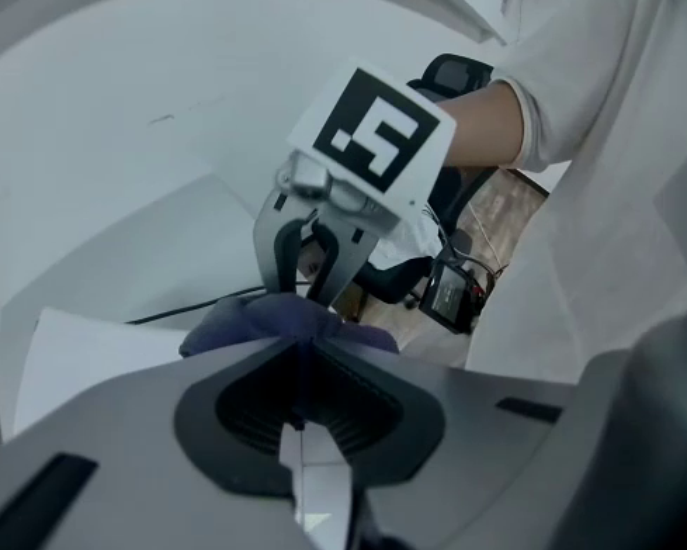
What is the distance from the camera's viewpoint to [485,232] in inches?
69.03

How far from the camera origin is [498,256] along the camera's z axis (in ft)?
5.370

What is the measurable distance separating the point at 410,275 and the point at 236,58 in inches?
38.34

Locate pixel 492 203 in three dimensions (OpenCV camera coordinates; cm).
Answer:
(159.7, -68.6, 198.9)

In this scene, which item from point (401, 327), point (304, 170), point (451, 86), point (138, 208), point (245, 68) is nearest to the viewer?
point (304, 170)

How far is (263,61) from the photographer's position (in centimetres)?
41.1

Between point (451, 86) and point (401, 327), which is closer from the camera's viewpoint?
point (451, 86)

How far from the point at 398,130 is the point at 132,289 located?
0.627 m

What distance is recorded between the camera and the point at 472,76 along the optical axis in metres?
0.571

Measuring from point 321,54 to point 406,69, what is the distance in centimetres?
62.4

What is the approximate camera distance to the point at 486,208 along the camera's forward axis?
1928 mm

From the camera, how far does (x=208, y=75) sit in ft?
1.121

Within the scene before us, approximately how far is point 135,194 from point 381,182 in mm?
761

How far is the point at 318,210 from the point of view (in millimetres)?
161

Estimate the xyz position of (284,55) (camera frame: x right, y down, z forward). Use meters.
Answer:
(-0.157, -0.693, 0.437)

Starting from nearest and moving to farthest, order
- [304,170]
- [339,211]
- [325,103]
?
[325,103]
[304,170]
[339,211]

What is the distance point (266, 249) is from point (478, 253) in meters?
1.858

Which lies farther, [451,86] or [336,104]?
[451,86]

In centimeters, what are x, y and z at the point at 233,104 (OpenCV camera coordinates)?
(-32.4, -52.3, 46.3)

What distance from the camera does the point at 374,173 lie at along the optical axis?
4.63 inches

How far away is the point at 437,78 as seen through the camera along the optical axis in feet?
2.078

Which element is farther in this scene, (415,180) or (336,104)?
(415,180)

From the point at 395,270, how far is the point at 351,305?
0.481m
